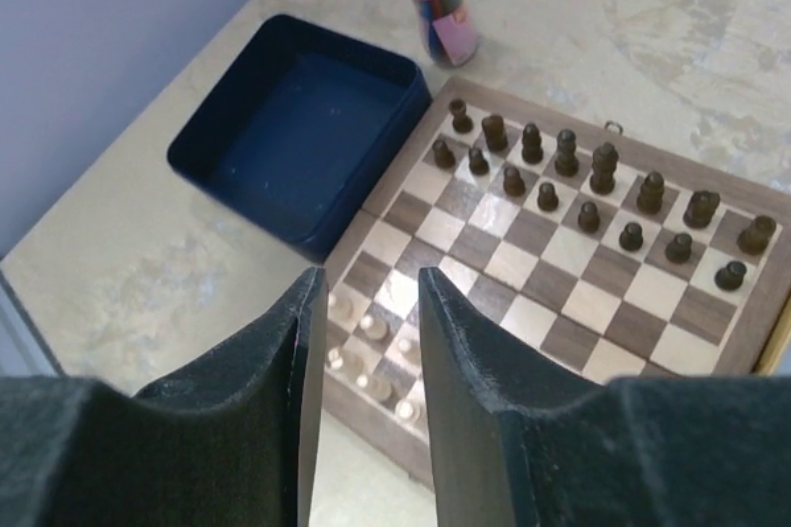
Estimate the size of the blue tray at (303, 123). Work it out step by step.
Real span ≈ 19.1 cm
Edge pixels: (240, 213), (356, 41)
Span in the image = sqrt((356 - 240)^2 + (213 - 41)^2) = 207 px
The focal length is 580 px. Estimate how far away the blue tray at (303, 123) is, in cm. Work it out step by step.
Distance = focal length * real span / span in the image = 580 * 19.1 / 207 = 53.5 cm
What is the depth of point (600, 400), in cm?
3.7
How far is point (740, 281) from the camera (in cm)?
35.2
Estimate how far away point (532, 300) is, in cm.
40.0
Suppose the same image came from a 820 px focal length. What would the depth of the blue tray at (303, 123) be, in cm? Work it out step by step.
Distance = focal length * real span / span in the image = 820 * 19.1 / 207 = 75.7 cm
